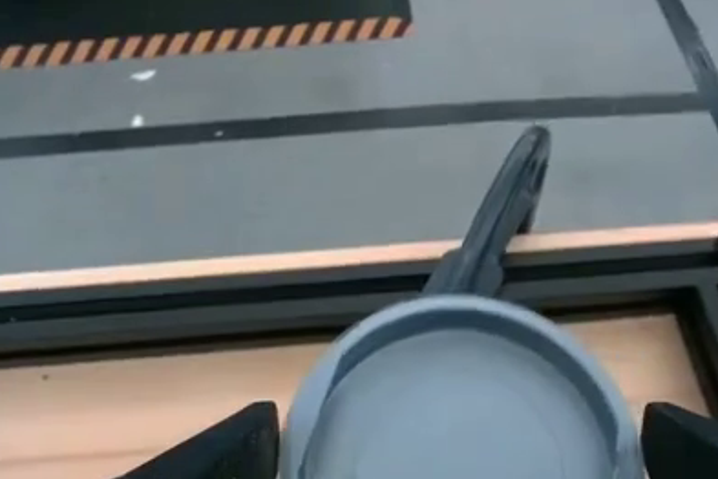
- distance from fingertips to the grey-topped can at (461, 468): 0.009 metres
